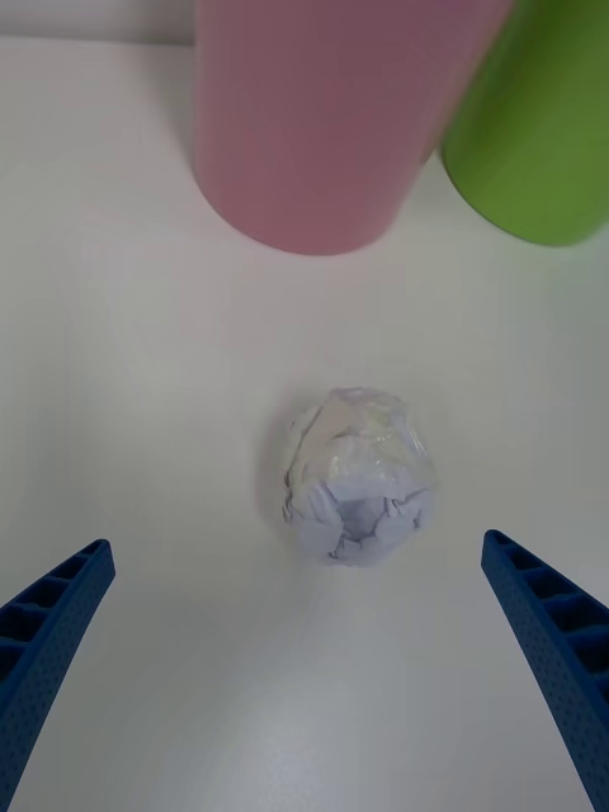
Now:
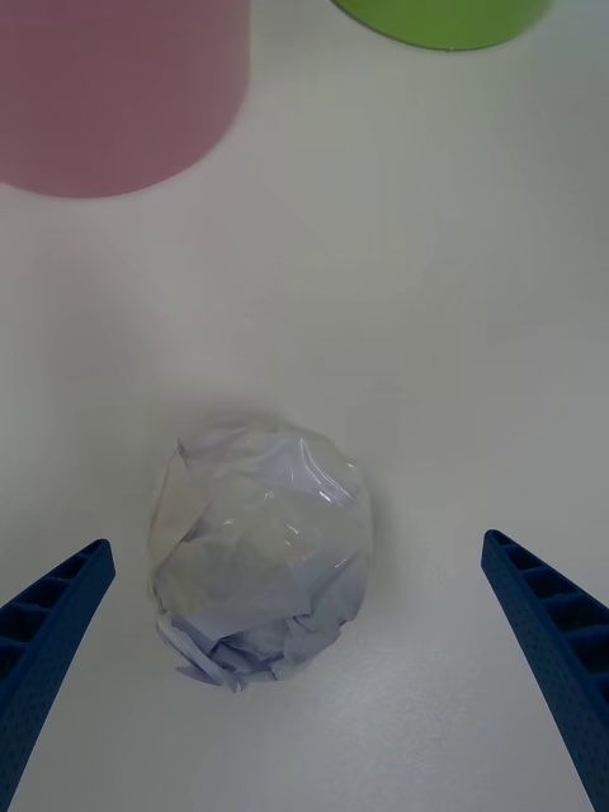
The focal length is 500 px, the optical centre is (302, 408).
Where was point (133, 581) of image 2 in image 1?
[247, 492]
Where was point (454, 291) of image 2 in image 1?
[502, 380]
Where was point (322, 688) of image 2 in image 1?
[360, 611]
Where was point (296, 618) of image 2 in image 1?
[394, 502]
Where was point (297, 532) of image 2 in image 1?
[405, 453]
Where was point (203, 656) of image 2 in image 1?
[328, 512]
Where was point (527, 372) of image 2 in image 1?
[541, 446]
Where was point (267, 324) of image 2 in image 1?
[375, 359]
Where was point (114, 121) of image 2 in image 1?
[327, 208]
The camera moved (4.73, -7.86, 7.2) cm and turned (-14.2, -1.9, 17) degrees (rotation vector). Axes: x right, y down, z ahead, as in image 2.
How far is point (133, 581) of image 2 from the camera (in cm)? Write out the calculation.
Match in image 1: (247, 492)
Lens distortion: small
Corrected for the turn = (247, 492) rotated by (14.2, 1.9, -17) degrees = (273, 379)
Parallax in y = 379 - 581 = -202 px
Pixels from centre = 379 - 408 = -29 px
Depth = (focal length * move down - pixels from centre * move ahead) / parallax = (500 * (-7.86) - (-29) * 7.2) / (-202) = (-3930 - (-208.8)) / (-202) = -3721.2 / (-202) = 18.4 cm
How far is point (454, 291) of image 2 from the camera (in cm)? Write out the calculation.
Match in image 1: (502, 380)
Lens distortion: small
Corrected for the turn = (502, 380) rotated by (14.2, 1.9, -17) degrees = (497, 186)
Parallax in y = 186 - 291 = -105 px
Pixels from centre = 186 - 408 = -222 px
Depth = (focal length * move down - pixels from centre * move ahead) / parallax = (500 * (-7.86) - (-222) * 7.2) / (-105) = (-3930 - (-1598.4)) / (-105) = -2331.6 / (-105) = 22.2 cm
